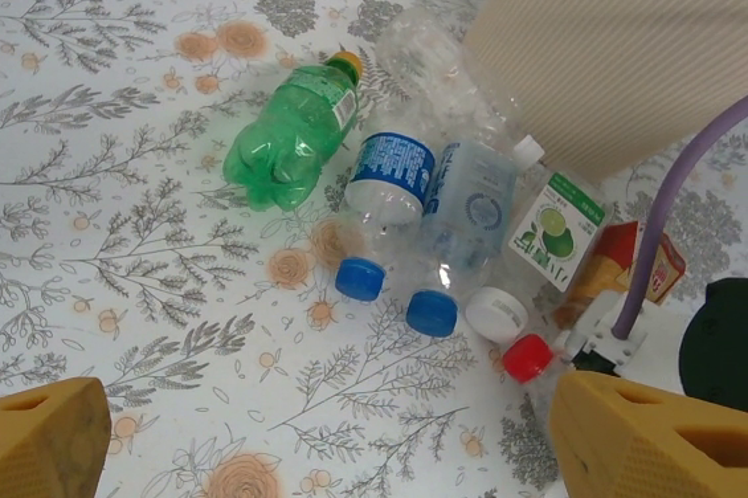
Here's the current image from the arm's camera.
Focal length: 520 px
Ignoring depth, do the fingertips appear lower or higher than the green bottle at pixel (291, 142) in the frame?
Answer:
In the frame, the fingertips appear lower than the green bottle at pixel (291, 142).
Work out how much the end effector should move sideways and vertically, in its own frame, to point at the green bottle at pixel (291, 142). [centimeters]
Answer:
The gripper should go 2.2 centimeters to the left and 3.2 centimeters down.
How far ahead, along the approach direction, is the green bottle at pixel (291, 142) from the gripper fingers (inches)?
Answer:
That'd be 9.6 inches.
